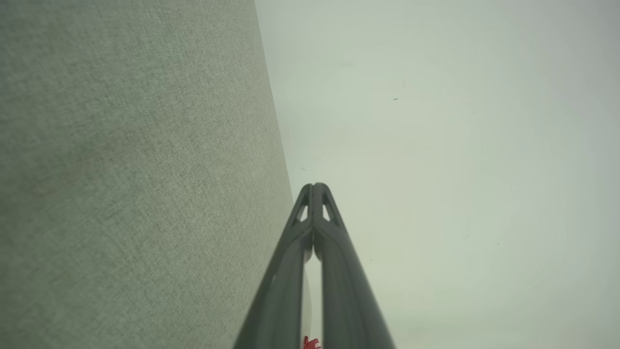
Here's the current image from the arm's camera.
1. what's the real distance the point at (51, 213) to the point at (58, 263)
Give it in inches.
1.0 inches
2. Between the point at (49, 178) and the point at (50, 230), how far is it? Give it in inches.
1.0 inches
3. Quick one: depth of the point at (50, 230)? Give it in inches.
4.1 inches
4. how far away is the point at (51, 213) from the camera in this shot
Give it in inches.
4.1 inches
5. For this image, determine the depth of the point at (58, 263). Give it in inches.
4.1 inches
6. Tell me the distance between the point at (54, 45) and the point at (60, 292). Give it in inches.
4.6 inches
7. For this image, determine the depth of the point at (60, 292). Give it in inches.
4.2 inches
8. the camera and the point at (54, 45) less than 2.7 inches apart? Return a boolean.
False
